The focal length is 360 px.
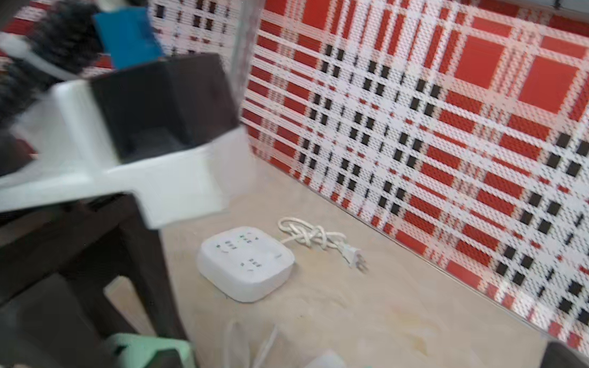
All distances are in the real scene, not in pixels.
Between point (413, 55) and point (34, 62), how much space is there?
0.636 m

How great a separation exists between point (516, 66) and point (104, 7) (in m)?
0.605

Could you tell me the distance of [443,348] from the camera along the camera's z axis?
443 mm

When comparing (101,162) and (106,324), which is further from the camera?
(106,324)

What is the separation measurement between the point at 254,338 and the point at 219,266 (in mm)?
88

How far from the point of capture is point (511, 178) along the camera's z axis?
56.8cm

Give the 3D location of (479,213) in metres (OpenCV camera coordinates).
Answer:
(0.341, 0.050, 0.614)

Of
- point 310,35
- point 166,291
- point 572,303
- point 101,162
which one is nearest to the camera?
point 101,162

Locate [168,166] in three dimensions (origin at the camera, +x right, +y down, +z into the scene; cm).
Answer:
(-3.5, -0.5, 11.1)

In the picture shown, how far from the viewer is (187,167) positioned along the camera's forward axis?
0.358 feet

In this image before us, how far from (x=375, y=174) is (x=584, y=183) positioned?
0.374 metres

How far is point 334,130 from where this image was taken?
30.97 inches

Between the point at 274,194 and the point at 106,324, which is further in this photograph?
the point at 274,194

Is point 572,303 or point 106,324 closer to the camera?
point 106,324

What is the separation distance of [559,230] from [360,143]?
39.9cm

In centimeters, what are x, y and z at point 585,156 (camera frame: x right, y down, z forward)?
(45.4, -4.0, 48.9)

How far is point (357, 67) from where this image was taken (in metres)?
0.722

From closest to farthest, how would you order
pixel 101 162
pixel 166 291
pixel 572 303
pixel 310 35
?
1. pixel 101 162
2. pixel 166 291
3. pixel 572 303
4. pixel 310 35

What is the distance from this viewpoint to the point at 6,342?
0.127m

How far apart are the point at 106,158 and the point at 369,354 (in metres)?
0.380

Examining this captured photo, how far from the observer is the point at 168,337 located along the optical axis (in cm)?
17.9

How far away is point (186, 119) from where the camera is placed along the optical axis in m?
0.105

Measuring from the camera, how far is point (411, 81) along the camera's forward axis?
653mm
